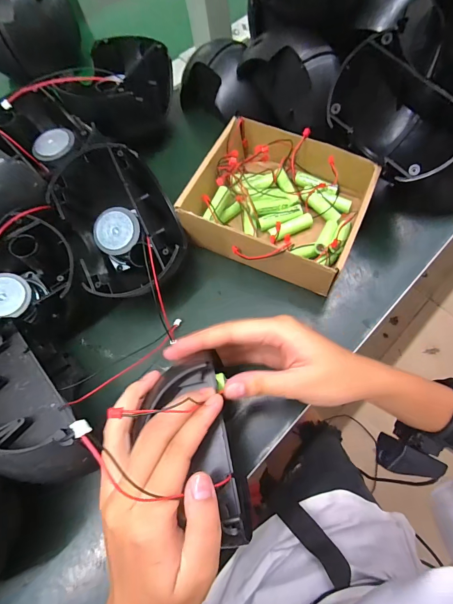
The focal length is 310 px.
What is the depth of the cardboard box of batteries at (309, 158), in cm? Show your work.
Edges: (196, 170), (357, 234)
True size ≈ 17.9 cm
Size in pixels = √((357 − 196)² + (234 − 170)²) = 173 px
Distance = focal length × true size ÷ size in pixels = 310 × 17.9 ÷ 173 = 32.1 cm
